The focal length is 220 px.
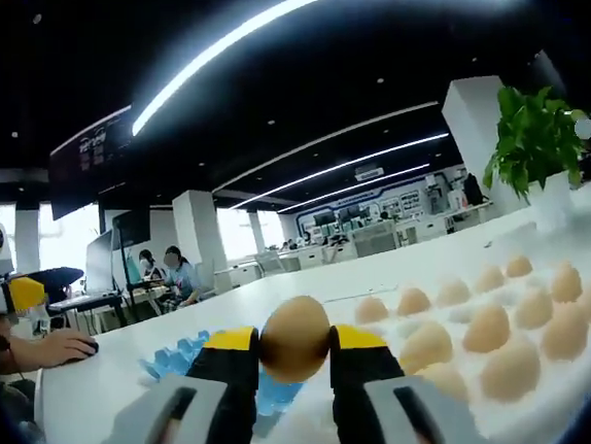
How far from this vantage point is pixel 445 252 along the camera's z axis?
0.53 m

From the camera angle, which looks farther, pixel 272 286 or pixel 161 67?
pixel 161 67

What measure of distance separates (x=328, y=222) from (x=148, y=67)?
4510 mm

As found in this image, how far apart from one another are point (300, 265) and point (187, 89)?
262.9 cm

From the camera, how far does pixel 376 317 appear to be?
0.718 feet

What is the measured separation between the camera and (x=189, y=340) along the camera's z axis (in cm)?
27.8

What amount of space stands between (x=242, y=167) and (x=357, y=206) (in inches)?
108.47

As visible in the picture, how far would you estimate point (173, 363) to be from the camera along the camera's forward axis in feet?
0.67

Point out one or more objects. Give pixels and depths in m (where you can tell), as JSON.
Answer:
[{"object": "dark hanging sign", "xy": [101, 151]}, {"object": "egg tray", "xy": [174, 357], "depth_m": 0.211}]

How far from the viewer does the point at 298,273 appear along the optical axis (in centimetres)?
101.6

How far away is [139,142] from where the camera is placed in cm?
224.4

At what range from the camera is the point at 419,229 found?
226.7 cm

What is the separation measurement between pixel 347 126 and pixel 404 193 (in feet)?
7.38

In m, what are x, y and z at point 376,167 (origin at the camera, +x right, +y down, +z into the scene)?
(1.962, -1.333, 4.908)

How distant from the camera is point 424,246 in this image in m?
0.73

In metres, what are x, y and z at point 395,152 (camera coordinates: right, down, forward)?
(2.364, -1.638, 4.553)

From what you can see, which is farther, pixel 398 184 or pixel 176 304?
pixel 398 184

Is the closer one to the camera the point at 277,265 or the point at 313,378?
the point at 313,378
